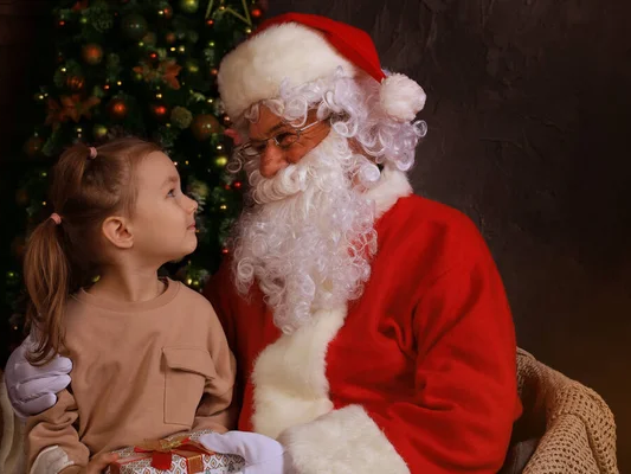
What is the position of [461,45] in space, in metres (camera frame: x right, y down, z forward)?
(0.64, -0.84, 3.30)

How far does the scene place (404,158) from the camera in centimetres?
236

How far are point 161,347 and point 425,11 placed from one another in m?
2.10

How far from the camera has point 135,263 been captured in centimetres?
204

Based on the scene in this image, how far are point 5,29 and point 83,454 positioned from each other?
2.37m

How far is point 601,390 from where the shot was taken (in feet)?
10.4

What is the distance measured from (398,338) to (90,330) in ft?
2.73

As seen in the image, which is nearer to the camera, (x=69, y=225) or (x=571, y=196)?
(x=69, y=225)

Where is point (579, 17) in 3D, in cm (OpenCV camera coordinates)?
(109, -90, 310)

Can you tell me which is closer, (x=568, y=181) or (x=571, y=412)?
(x=571, y=412)

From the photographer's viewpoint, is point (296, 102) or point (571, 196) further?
point (571, 196)

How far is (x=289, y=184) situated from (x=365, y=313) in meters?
0.43

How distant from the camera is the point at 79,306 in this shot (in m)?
2.01

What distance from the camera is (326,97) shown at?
2228 millimetres

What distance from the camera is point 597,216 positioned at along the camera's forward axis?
10.2 ft

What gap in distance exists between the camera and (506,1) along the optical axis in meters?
3.22

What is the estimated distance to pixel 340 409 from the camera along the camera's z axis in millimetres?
2004

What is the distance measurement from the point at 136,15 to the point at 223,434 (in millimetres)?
1734

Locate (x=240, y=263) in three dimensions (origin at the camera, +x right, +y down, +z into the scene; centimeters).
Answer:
(-23, 8, 229)

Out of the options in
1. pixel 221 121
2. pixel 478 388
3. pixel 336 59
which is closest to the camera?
pixel 478 388

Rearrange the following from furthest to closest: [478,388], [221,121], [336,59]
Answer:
[221,121], [336,59], [478,388]

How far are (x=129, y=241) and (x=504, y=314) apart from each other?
1032 millimetres

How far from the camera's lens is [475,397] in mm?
1892
